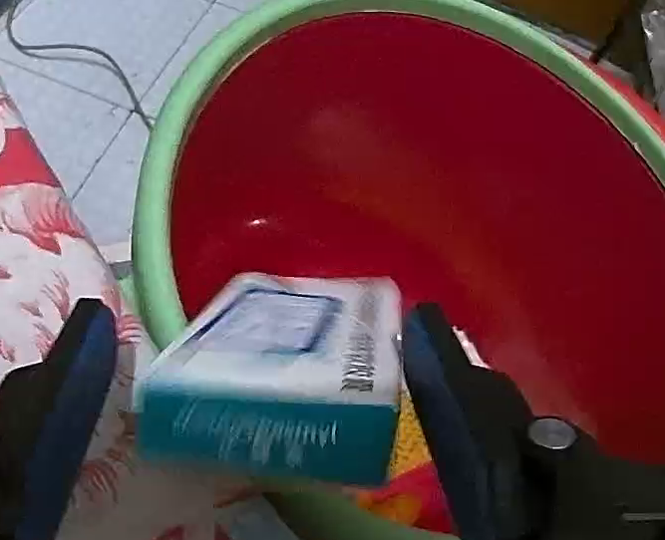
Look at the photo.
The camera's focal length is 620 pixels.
From the look of it, the surface at (23, 408) is 3.3 in from the camera.
The distance from the camera to the surface at (282, 17) is 9.0 in.
The surface at (605, 461) lies at roughly 3.1 in from the camera.
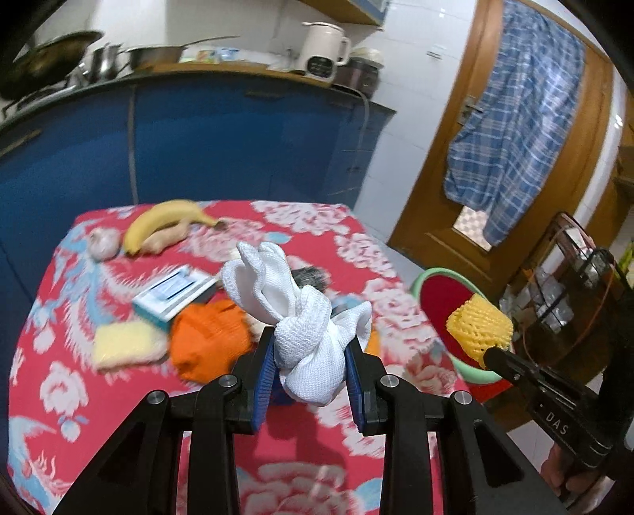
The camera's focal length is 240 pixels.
From the look of it, the surface at (255, 183) is 29.8 in from the camera.
The distance from the camera to the surface at (361, 464) is 6.5 in.
The surface at (354, 463) lies at roughly 6.5 in from the camera.
